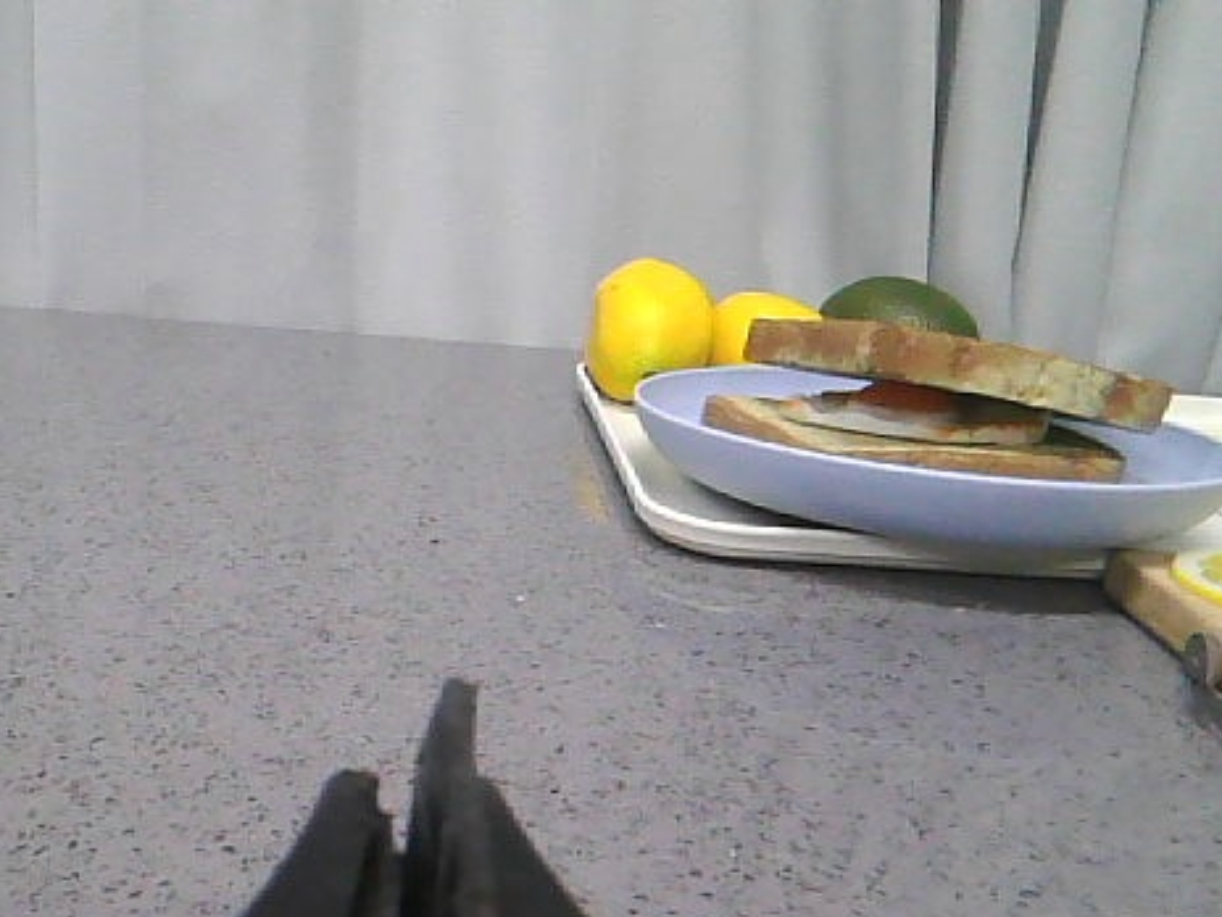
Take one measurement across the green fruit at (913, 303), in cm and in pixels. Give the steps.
Actual span ≈ 6.5 cm
Endpoints: (833, 293), (968, 311)
Span in the image = √((968 - 833)² + (311 - 293)²) = 136 px
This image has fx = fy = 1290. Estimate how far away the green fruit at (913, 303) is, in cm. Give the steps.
Distance = focal length × actual span / span in the image = 1290 × 6.5 / 136 = 61.7 cm
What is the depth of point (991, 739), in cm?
34.8
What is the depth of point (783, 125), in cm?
73.4
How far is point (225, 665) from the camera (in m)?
0.359
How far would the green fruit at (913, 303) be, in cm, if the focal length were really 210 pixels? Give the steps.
Distance = focal length × actual span / span in the image = 210 × 6.5 / 136 = 10.0 cm
